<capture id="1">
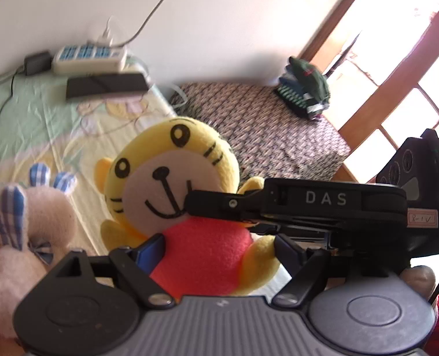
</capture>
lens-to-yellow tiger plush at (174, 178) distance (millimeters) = 134
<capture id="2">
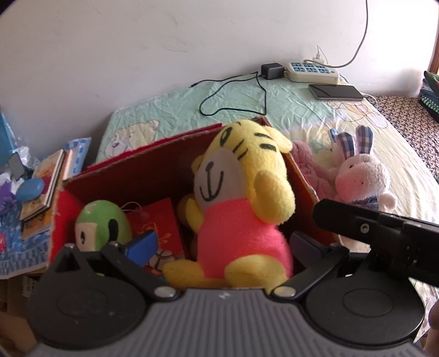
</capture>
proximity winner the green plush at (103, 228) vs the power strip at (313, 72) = green plush
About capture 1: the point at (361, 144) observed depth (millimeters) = 1084
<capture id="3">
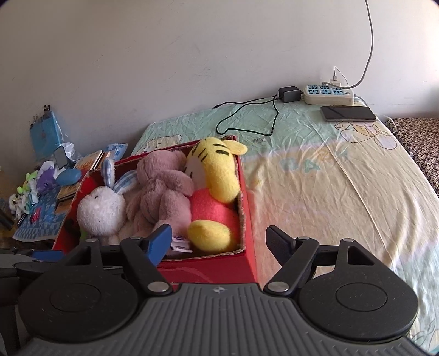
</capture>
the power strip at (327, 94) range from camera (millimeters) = 528
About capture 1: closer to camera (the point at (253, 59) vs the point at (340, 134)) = point at (253, 59)
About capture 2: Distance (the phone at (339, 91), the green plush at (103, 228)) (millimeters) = 628
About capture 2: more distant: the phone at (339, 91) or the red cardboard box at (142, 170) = phone
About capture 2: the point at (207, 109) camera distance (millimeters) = 493
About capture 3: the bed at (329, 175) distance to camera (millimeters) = 363
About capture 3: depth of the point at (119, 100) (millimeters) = 673
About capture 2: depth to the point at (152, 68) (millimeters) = 505
